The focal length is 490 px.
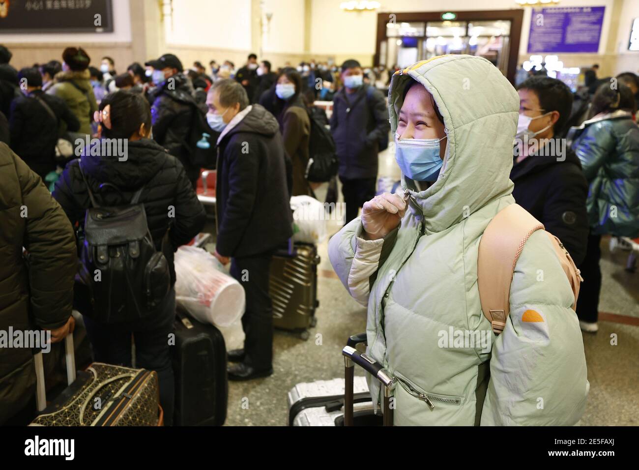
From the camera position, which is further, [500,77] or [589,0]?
[589,0]

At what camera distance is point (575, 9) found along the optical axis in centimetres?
1764

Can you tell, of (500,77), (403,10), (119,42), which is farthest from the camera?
(403,10)

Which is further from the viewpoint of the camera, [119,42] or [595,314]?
[119,42]

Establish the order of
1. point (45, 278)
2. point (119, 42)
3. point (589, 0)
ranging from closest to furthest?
point (45, 278)
point (119, 42)
point (589, 0)

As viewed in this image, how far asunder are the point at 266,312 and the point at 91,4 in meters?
11.5

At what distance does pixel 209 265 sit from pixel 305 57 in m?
21.6

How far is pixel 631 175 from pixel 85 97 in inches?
204

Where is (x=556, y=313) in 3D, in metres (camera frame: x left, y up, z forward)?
(-0.49, -0.16, 1.02)

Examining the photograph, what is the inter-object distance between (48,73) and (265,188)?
5.76 metres

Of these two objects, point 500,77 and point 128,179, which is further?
point 128,179

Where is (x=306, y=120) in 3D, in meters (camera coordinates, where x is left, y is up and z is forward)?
(0.11, 0.97, 4.13)

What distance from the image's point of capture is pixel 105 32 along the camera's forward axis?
455 inches

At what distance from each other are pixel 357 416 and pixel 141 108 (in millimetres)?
1470

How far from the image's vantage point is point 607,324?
141 inches

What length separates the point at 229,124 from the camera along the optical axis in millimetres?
2584

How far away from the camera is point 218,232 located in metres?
2.67

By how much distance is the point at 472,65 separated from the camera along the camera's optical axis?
45.1 inches

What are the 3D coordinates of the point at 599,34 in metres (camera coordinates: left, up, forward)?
(-10.07, 7.21, 17.56)

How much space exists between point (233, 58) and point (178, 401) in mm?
15009

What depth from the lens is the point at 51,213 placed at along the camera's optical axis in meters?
1.63

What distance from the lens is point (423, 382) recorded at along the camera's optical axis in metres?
1.19

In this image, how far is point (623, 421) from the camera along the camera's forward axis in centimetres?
256
